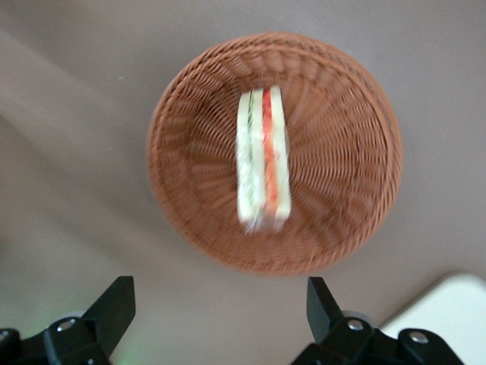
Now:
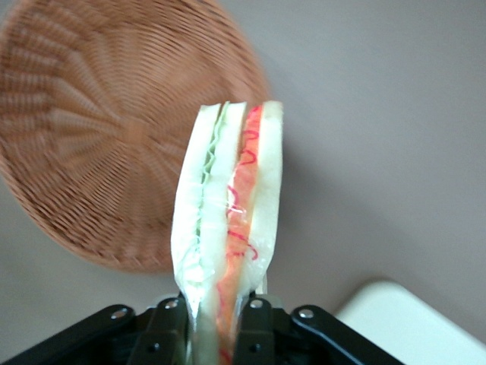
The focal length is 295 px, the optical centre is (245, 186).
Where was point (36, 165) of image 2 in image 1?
[180, 191]
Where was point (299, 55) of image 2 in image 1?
[417, 101]
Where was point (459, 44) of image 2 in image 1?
out of view
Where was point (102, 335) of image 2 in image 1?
on the gripper
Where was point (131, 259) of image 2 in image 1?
[264, 266]
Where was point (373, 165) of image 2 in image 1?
[467, 190]
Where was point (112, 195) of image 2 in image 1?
hidden
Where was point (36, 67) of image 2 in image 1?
[187, 111]
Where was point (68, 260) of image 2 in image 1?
[191, 260]
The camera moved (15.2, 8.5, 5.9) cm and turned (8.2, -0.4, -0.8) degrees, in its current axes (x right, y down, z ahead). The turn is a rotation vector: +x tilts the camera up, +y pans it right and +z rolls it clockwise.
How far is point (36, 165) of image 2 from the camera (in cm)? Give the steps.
Same point in image 1: (180, 191)
Lens distortion: small
With the camera's turn undone = (180, 191) rotated by (-8.2, 0.4, 0.8) degrees = (181, 233)
Disparity in x = 181 − 36 = 145 px
Pixels from centre = 181 − 245 = -64 px
Depth = (focal length × move right − pixels from centre × move ahead) / disparity = (295 × 15.2 − (-64) × 5.9) / 145 = (4484 − (-377.6)) / 145 = 4861.6 / 145 = 33.5 cm
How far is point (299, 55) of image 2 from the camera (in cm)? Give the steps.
Same point in image 1: (417, 101)
Lens distortion: small
With the camera's turn undone = (417, 101) rotated by (-8.2, 0.4, 0.8) degrees = (415, 147)
Disparity in x = 415 − 299 = 116 px
Pixels from centre = 415 − 245 = 170 px
Depth = (focal length × move right − pixels from centre × move ahead) / disparity = (295 × 15.2 − 170 × 5.9) / 116 = (4484 − 1003) / 116 = 3481 / 116 = 30.0 cm
